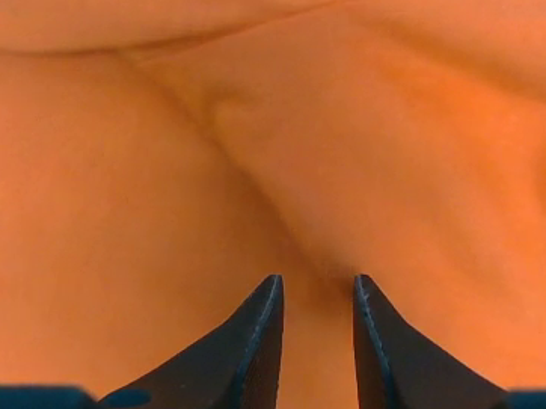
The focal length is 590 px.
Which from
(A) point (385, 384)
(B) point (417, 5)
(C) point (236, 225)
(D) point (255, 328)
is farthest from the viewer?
(C) point (236, 225)

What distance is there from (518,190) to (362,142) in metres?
0.047

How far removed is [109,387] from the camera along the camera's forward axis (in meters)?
0.177

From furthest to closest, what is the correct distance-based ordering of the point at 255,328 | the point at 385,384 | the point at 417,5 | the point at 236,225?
the point at 236,225, the point at 417,5, the point at 255,328, the point at 385,384

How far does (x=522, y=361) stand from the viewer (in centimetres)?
17.4

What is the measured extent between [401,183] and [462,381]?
8.4cm

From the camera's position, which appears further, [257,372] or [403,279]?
[403,279]

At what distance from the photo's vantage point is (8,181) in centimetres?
16.1

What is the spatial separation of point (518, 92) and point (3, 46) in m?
0.131

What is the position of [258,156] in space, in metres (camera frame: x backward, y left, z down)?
(-0.156, 0.003, -0.013)

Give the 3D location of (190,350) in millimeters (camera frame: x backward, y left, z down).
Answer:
(-97, 13, 24)

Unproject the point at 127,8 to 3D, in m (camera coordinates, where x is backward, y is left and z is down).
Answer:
(-0.143, 0.034, -0.046)

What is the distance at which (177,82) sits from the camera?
0.153 meters

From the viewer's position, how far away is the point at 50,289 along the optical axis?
0.556ft

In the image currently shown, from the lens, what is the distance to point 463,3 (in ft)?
0.468

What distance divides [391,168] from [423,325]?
0.048 m

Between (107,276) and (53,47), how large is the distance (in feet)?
0.203

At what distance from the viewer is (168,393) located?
7.7cm

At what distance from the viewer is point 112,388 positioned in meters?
0.177

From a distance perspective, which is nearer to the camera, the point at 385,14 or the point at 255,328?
the point at 255,328

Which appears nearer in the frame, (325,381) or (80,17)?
(80,17)

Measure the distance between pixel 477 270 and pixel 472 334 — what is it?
0.068 feet

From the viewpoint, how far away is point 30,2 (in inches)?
5.55
